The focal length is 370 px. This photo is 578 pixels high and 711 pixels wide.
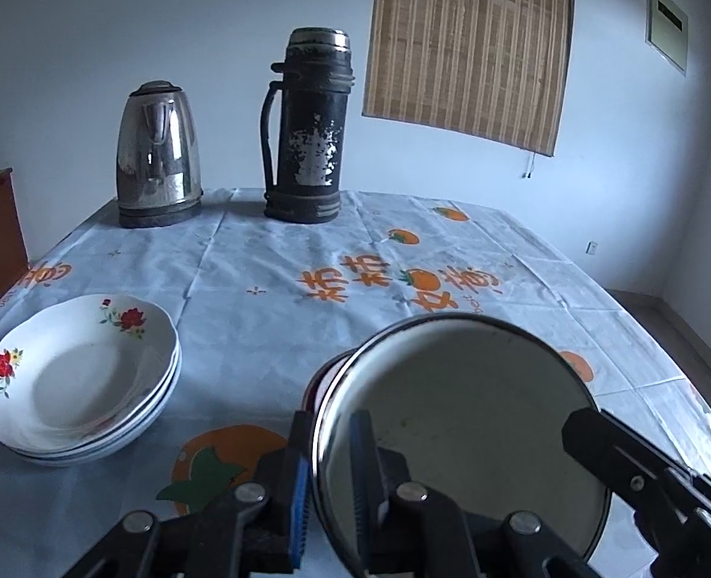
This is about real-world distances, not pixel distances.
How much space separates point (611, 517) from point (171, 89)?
769mm

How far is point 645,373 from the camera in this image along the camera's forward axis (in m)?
0.36

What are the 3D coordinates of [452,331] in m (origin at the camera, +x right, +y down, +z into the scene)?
(0.036, 0.015, 0.132)

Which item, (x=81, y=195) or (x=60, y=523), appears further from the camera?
(x=81, y=195)

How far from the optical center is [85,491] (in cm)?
16.3

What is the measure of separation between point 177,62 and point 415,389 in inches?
77.45

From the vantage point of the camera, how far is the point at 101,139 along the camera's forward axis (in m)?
1.53

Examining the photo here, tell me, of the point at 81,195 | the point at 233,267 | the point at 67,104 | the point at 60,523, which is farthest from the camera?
the point at 81,195

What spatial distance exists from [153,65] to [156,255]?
163.0 centimetres

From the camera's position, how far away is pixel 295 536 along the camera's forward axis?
0.07 meters

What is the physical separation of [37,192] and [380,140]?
2075mm

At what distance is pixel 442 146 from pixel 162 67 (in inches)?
59.89

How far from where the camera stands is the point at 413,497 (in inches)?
2.81

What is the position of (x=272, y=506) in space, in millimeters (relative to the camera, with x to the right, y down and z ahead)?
(-18, 48, 70)

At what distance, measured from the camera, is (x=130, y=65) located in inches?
53.75

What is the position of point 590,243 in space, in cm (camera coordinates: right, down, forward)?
(170.3, -37.2, 226.2)

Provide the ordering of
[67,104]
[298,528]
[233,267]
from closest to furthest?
[298,528]
[233,267]
[67,104]

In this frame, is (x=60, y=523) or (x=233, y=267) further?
(x=233, y=267)

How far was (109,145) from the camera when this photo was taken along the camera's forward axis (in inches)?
61.30

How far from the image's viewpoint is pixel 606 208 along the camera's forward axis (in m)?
2.13

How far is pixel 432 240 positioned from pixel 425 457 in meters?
0.52

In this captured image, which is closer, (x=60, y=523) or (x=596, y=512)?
(x=596, y=512)

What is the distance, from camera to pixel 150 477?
18.7 cm
